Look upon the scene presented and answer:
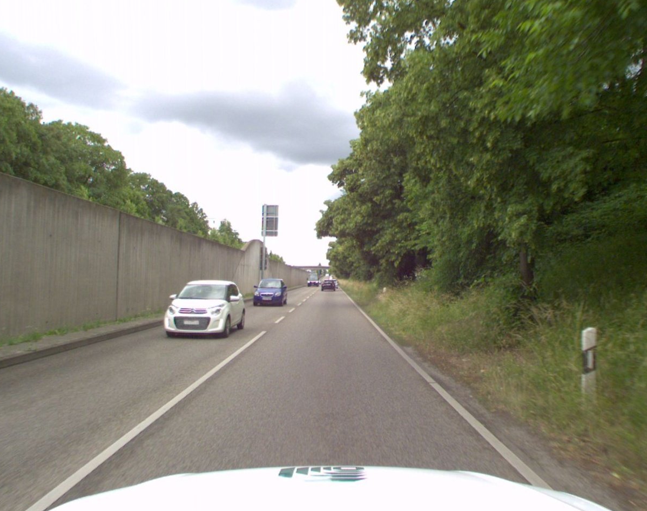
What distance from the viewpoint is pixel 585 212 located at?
17417 mm

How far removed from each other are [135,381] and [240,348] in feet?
12.5

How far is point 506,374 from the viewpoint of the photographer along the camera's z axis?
6.87m

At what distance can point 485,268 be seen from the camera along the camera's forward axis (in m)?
17.0

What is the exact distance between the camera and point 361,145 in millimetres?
11047

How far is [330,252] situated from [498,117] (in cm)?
6622

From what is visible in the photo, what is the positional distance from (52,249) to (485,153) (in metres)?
9.55

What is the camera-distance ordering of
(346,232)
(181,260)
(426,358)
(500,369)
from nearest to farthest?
(500,369)
(426,358)
(181,260)
(346,232)

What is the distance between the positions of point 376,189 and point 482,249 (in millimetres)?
12055

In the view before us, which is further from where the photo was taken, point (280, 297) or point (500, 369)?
point (280, 297)

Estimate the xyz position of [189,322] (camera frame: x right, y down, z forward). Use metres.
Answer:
(-3.53, 1.73, 13.59)

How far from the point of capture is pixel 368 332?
15.3 meters

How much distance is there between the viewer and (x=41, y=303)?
1150 cm

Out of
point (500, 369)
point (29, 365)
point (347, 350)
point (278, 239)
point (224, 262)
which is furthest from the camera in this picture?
point (278, 239)

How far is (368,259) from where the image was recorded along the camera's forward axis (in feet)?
107

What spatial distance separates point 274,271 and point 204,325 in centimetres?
4281

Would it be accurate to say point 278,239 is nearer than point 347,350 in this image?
No

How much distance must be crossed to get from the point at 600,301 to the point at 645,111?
136 inches

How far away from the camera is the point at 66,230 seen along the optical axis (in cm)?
1258

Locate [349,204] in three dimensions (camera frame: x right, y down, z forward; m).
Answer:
(1.42, -2.86, 30.03)

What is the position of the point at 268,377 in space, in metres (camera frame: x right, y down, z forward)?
(-0.85, 1.82, 7.86)

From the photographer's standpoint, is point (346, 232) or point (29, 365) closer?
point (29, 365)

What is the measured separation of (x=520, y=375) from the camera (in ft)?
21.9
